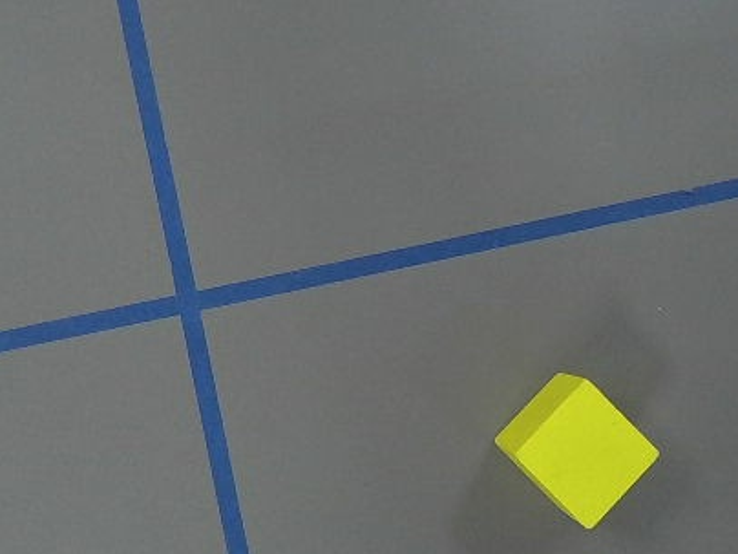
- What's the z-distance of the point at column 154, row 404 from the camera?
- ~430 millimetres
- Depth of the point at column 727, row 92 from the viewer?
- ~451 millimetres
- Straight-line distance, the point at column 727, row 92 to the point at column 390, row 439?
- ~260 millimetres
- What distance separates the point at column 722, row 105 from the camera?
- ~450 millimetres
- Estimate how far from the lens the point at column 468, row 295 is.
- ~439 millimetres
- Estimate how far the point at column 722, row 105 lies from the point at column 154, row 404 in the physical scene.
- ~338 millimetres
